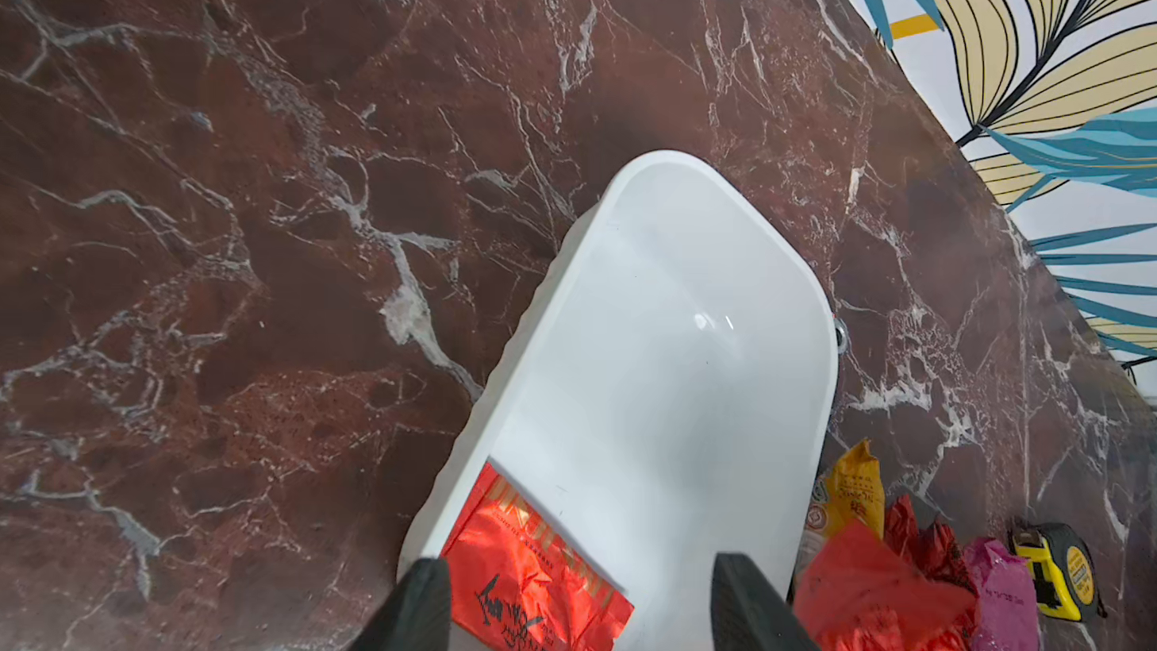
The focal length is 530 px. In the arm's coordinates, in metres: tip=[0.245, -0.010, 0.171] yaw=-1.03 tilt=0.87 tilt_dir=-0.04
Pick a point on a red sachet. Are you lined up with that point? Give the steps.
Red sachet: at (541, 609)
Where the gripper would land if it went straight down: (373, 480)
Offset right in the image ≈ 0.072 m
Offset up in the image ≈ -0.054 m
Image right, in the arm's axes = (cos(yaw), sin(yaw)) = (cos(-1.03), sin(-1.03)) = (0.515, -0.857)
Image up, in the arm's axes = (-sin(yaw), cos(yaw)) = (0.857, 0.515)
Move = offset right × image right + offset up × image up = 0.072 × (0.515, -0.857) + (-0.054) × (0.857, 0.515) = (-0.009, -0.090) m
Goal = tip + move = (0.245, -0.010) + (-0.009, -0.090) = (0.236, -0.100) m
Length of the move = √((-0.009)² + (-0.090)²) = 0.090 m
Lined up (within 0.02 m)? 0.090 ≥ 0.02, so no
